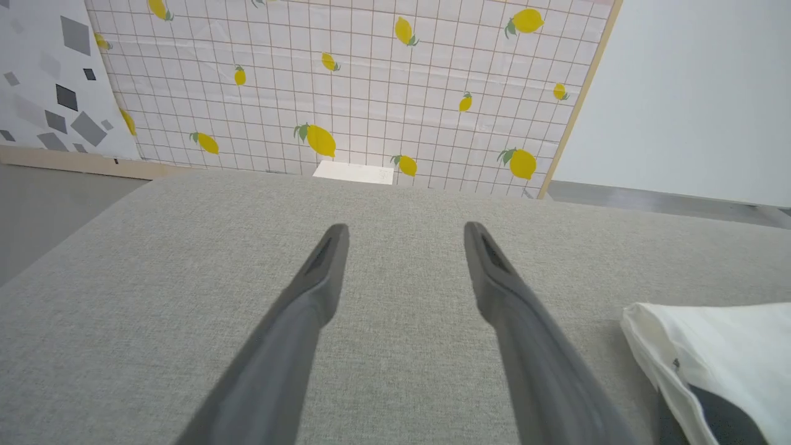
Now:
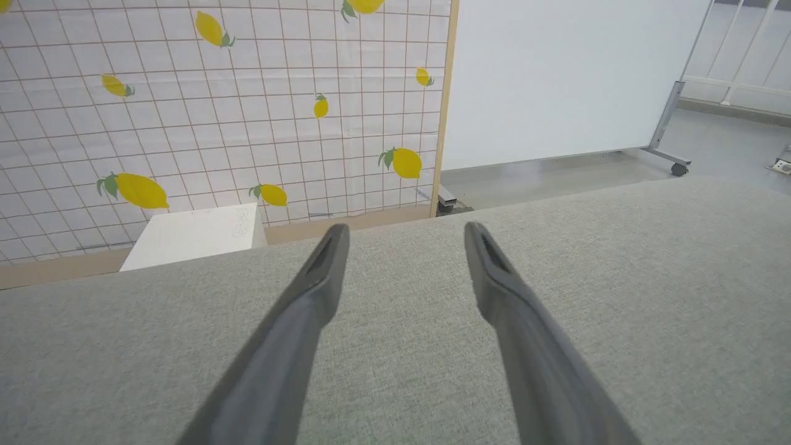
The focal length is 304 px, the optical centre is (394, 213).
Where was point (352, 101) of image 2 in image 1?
[492, 102]
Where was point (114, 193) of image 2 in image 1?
[303, 137]
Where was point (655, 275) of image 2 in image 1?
[712, 266]
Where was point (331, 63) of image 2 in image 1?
[484, 69]
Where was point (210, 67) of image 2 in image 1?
[395, 59]
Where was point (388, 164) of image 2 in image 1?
[505, 161]
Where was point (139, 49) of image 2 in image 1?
[352, 39]
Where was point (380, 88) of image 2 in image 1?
[519, 96]
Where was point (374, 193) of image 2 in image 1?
[486, 184]
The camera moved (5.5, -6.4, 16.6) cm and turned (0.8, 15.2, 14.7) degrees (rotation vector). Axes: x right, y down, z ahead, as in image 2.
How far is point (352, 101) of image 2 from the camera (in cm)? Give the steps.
Same point in image 1: (492, 102)
Lens distortion: small
Corrected for the turn = (492, 102) rotated by (-0.8, -15.2, -14.7) degrees = (380, 100)
Disparity in x = 380 - 352 = 28 px
Pixels from centre = 380 - 394 = -14 px
Depth = (focal length · move right - pixels from centre · move ahead) / disparity = (304 · 5.5 - (-14) · 16.6) / 28 = (1672 - (-232.4)) / 28 = 1904.4 / 28 = 68.0 cm
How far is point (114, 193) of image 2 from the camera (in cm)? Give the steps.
Same point in image 1: (303, 137)
Lens distortion: too large to triangulate
Depth by eye ≈ 62.3 cm
